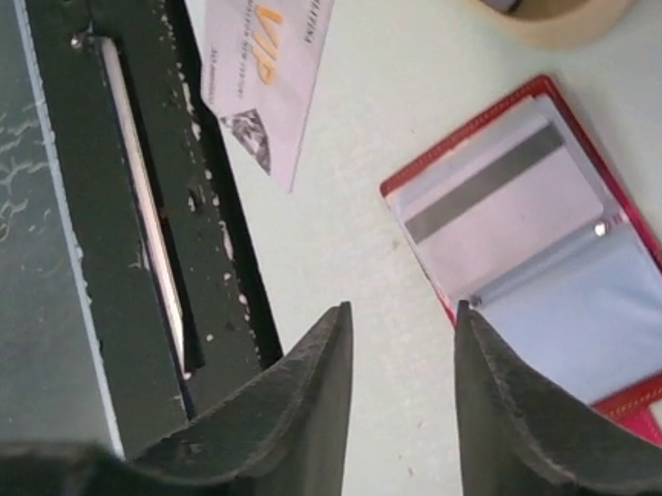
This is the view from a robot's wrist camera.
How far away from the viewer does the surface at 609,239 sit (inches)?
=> Around 11 inches.
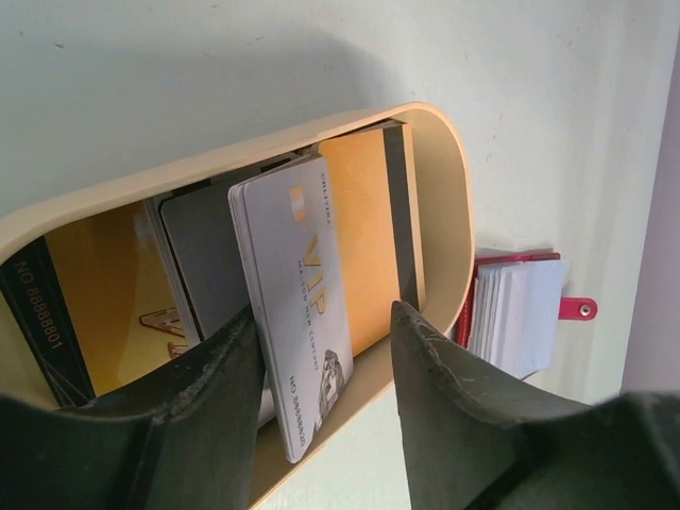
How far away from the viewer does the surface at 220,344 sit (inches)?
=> Around 4 inches.
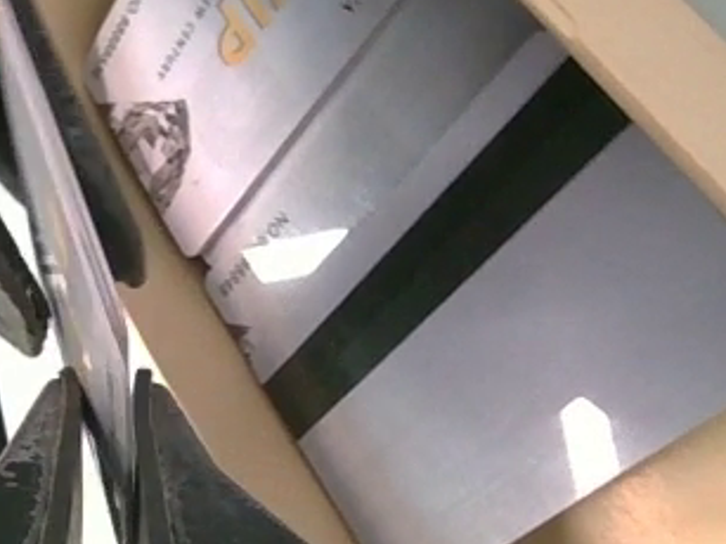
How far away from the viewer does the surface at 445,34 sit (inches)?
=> Around 6 inches.
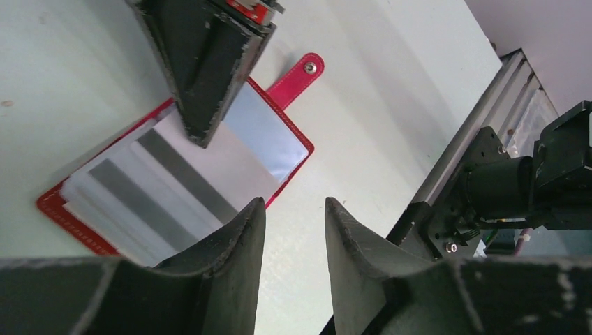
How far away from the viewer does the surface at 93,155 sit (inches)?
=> Around 7 inches.
